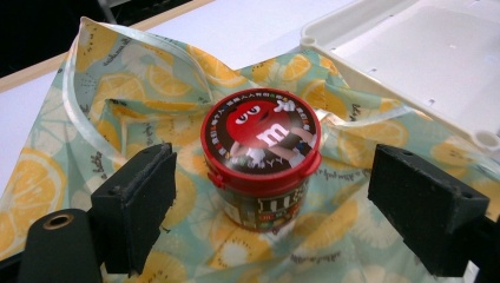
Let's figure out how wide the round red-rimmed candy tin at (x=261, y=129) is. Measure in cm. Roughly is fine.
6 centimetres
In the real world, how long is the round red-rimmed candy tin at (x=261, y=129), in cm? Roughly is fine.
9 centimetres
